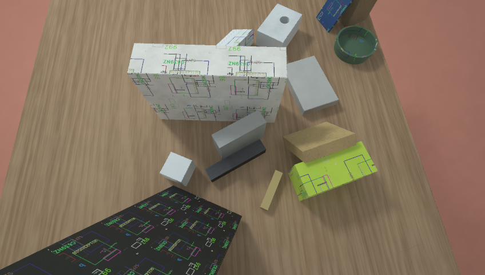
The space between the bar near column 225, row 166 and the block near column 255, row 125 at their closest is 4 millimeters.
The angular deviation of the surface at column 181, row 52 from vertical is 90°.
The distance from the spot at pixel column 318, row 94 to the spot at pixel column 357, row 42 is 163 millimeters.
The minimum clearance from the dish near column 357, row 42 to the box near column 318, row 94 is 52 millimeters.
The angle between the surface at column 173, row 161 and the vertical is 90°.
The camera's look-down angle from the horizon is 69°.
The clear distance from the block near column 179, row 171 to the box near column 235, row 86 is 72 millimeters.
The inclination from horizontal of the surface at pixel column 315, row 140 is 52°.
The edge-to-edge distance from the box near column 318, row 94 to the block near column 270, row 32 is 33 millimeters.
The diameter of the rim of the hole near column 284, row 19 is 19 millimeters.
